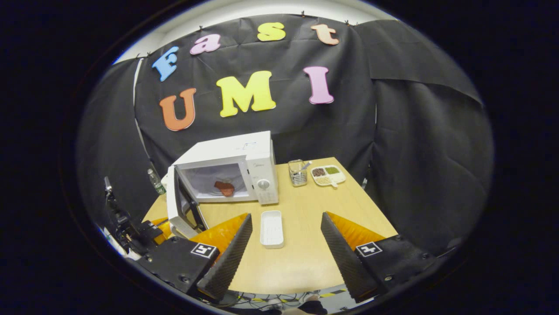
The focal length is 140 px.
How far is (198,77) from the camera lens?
0.636 m

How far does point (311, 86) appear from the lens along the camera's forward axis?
0.750 meters

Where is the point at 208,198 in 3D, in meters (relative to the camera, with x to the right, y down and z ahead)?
(-0.337, 0.194, 0.552)

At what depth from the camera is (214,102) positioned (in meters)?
0.752

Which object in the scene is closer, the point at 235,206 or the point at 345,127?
the point at 235,206

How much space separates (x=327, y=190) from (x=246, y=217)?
0.527m

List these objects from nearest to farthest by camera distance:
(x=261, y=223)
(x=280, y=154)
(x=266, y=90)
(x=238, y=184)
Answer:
(x=261, y=223), (x=238, y=184), (x=266, y=90), (x=280, y=154)

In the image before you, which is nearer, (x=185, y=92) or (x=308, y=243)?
(x=308, y=243)

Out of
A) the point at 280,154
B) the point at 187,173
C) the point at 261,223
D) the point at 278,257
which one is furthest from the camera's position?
the point at 280,154

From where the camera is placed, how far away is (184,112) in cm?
72.5

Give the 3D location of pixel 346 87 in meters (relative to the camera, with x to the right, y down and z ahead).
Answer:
(0.437, -0.563, 0.737)

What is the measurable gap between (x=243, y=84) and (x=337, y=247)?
96.8 cm

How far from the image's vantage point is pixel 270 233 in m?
0.410

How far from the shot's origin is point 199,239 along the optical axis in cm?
7.7

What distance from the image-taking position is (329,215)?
0.127 meters

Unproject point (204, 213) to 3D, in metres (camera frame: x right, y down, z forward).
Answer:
(-0.351, 0.264, 0.513)

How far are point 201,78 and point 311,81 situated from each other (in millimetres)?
736

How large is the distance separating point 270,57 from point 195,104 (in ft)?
1.968

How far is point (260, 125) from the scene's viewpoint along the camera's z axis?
871 millimetres

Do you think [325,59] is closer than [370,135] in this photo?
Yes

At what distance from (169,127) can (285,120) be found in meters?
0.869

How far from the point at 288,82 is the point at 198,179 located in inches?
32.91

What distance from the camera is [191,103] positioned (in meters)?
0.705
